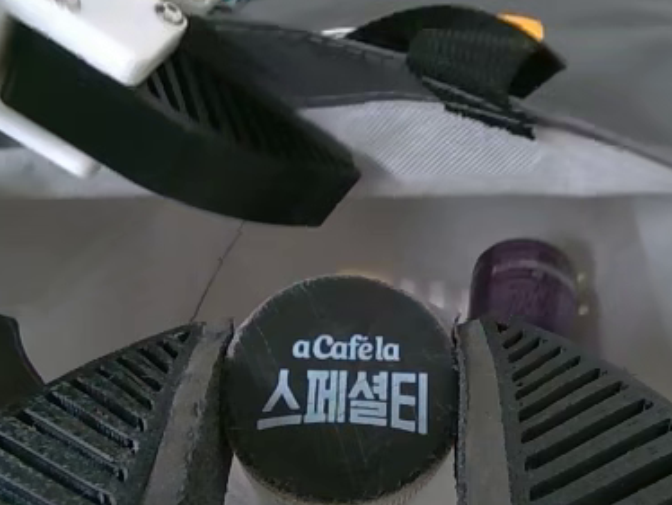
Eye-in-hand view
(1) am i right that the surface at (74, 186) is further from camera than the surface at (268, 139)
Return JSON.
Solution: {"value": true}
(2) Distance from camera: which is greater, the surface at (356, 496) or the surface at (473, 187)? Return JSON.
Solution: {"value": "surface at (473, 187)"}
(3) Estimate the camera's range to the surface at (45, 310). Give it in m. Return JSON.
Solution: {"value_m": 0.241}
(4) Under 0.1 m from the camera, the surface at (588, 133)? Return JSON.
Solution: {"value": false}
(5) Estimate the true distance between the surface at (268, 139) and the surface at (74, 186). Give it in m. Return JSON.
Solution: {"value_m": 0.082}
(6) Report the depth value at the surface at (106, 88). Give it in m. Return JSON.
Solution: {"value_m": 0.169}
